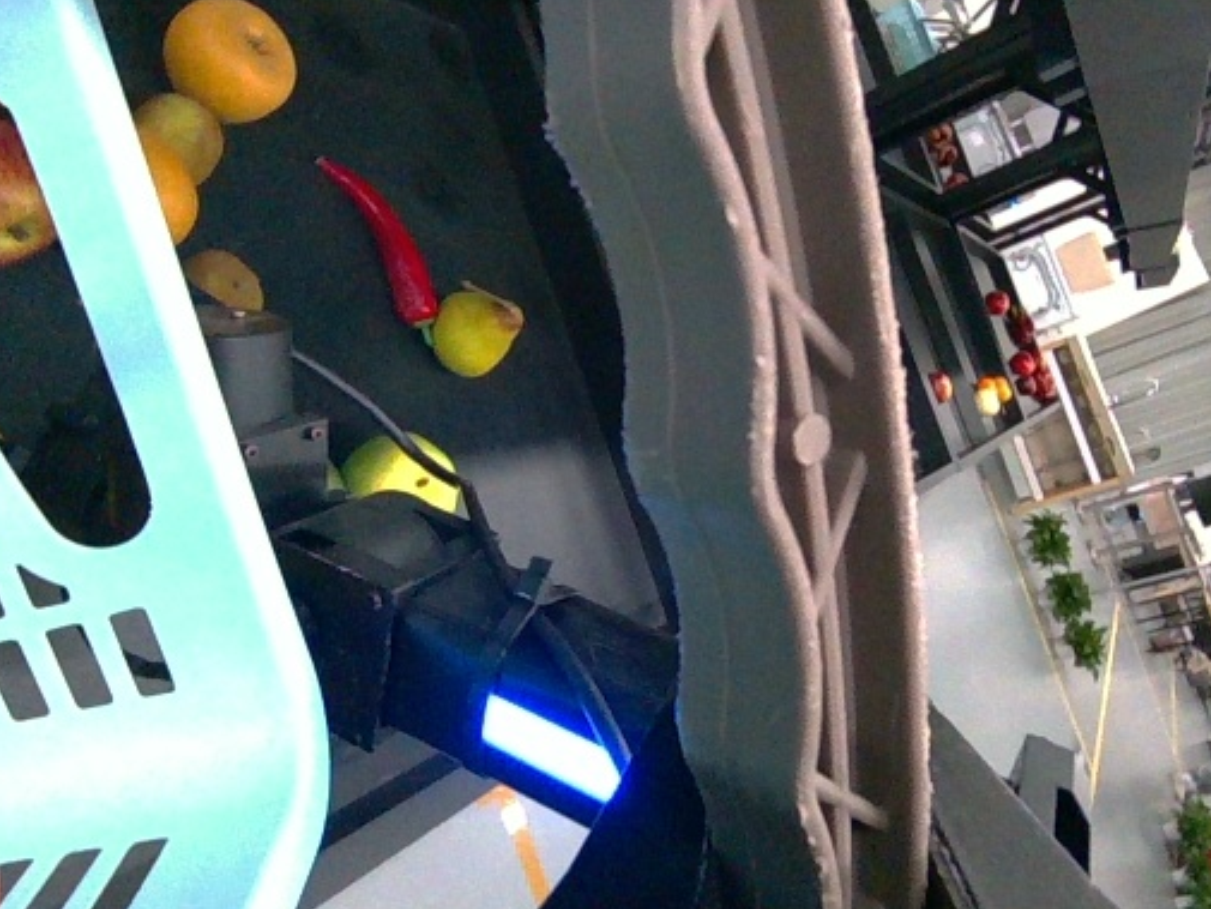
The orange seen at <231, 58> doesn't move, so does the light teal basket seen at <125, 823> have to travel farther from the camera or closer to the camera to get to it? Farther.
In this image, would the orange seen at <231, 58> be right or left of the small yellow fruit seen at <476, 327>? Left.
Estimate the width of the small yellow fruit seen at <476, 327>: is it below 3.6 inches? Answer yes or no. Yes.
